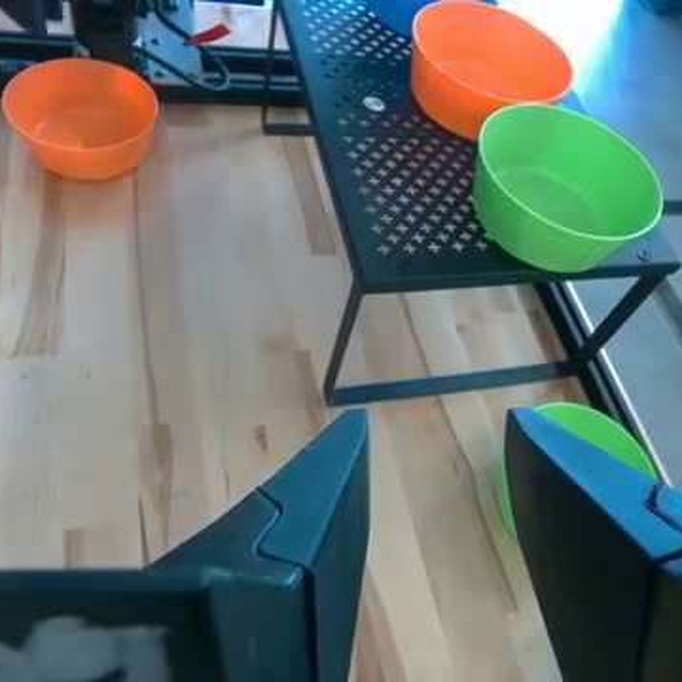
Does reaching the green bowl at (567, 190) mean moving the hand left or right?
My answer: right.
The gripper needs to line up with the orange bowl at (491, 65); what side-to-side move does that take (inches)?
Around 2.5 in right.
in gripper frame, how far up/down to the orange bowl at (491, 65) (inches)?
The gripper should go 3.3 in up.
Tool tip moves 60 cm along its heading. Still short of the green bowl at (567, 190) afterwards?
no
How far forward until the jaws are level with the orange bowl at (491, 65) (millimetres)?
About 412 mm along the axis.
